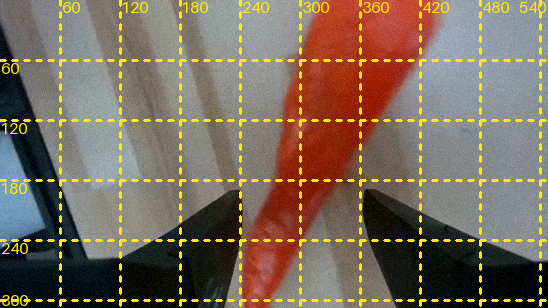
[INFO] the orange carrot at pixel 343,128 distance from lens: 8.6 cm
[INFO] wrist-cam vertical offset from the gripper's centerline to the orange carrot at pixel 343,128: Up 3.3 cm
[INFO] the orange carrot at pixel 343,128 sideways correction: Right 1.0 cm
